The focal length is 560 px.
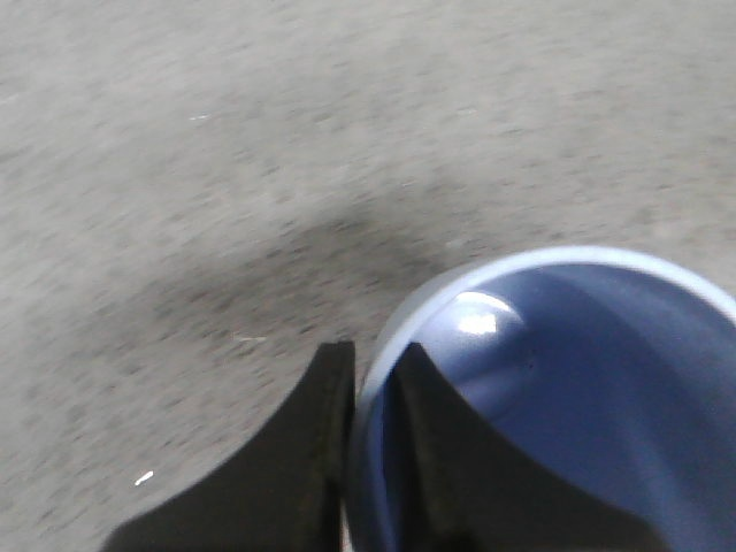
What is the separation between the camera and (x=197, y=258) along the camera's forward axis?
226mm

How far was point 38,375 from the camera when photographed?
0.699 feet

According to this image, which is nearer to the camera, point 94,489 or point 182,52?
point 94,489

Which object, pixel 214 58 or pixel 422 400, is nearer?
pixel 422 400

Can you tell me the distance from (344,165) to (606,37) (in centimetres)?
13.7

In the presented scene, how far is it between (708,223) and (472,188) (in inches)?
4.31

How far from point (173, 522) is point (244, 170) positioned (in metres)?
0.185

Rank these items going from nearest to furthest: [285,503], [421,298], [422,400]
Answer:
[285,503]
[422,400]
[421,298]

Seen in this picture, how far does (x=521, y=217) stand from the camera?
245 millimetres

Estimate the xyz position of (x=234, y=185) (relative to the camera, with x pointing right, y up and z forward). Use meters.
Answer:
(-0.055, 0.027, 0.232)

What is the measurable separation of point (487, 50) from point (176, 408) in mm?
200

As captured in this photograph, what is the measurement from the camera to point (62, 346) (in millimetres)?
216

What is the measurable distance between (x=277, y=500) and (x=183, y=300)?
0.558 ft

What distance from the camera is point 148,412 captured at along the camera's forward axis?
0.709ft

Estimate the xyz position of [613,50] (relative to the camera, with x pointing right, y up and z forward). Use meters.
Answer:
(0.112, 0.092, 0.262)

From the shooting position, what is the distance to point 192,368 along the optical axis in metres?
0.220

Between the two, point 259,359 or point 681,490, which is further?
point 259,359

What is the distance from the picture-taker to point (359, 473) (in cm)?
10.3

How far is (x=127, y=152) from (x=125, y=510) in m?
0.137

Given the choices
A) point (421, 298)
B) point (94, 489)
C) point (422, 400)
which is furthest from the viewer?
point (94, 489)

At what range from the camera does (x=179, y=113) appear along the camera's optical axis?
0.765 ft

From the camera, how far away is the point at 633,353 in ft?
0.475

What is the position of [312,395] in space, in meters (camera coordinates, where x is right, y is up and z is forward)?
(-0.010, -0.024, 0.095)
